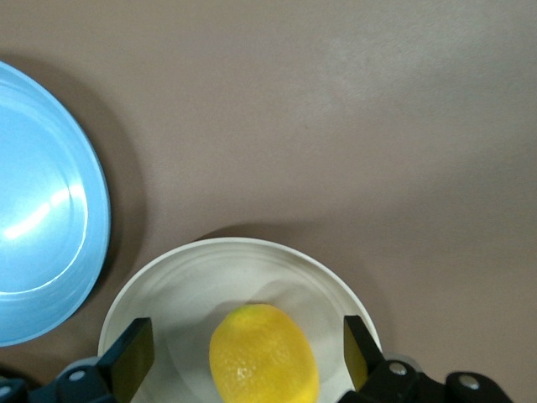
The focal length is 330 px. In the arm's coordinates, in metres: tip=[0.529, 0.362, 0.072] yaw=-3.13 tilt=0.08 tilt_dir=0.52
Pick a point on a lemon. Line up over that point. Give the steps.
Lemon: at (262, 360)
Going straight down, the gripper lands at: (259, 278)
Gap right in the image ≈ 0.006 m
Gap up in the image ≈ -0.025 m
Image right, in the arm's axes = (cos(yaw), sin(yaw)) = (cos(-3.13), sin(-3.13)) = (-1.000, -0.012)
Image up, in the arm's axes = (-sin(yaw), cos(yaw)) = (0.012, -1.000)
Move = gap right × image right + gap up × image up = 0.006 × (-1.000, -0.012) + (-0.025) × (0.012, -1.000) = (-0.006, 0.025) m
Goal = tip + move = (0.529, 0.362) + (-0.006, 0.025) = (0.523, 0.387) m
Distance to move = √((-0.006)² + 0.025²) = 0.026 m
Lined up before the move (within 0.02 m)? 0.026 ≥ 0.02, so no
